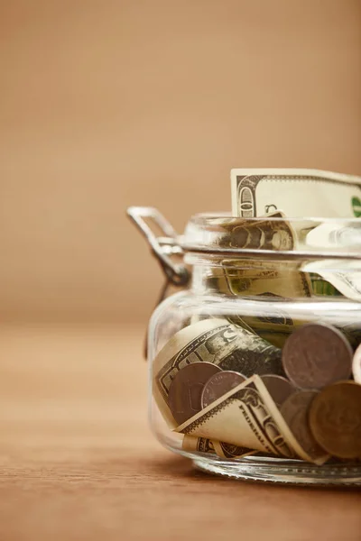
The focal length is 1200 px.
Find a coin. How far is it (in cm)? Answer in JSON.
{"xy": [317, 356], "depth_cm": 38.7}
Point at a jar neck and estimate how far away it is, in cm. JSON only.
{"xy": [259, 279], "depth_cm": 41.6}
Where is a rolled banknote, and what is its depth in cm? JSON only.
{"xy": [246, 422], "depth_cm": 39.5}
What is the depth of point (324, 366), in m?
0.388
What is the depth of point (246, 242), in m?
0.412
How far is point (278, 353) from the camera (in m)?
0.395
